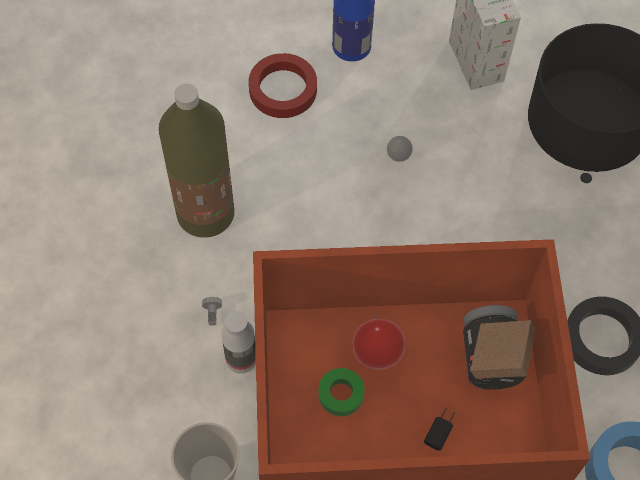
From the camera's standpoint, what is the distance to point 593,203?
1.738 m

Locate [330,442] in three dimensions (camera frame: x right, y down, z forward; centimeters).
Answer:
(1.4, 27.6, 155.7)

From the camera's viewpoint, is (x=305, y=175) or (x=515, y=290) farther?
(x=305, y=175)

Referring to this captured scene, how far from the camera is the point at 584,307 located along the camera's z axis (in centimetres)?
163.1

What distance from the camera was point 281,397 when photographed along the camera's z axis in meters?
1.586

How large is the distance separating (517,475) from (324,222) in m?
0.496

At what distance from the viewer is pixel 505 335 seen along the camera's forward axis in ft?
4.938

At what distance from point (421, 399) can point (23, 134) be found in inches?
29.34

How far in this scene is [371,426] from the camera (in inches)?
61.74

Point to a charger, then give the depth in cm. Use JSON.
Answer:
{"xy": [438, 432], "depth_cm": 154.8}

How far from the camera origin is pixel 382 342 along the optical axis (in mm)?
1550

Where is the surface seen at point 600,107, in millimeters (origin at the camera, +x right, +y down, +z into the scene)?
(446, -211, 1815)

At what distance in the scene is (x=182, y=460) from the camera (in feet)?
4.892

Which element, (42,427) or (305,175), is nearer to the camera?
(42,427)

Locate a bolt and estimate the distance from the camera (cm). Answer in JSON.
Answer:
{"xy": [212, 308], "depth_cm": 162.9}

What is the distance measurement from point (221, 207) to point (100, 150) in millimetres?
253

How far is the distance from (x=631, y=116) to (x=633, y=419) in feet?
1.649

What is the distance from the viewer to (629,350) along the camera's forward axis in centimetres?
160.1
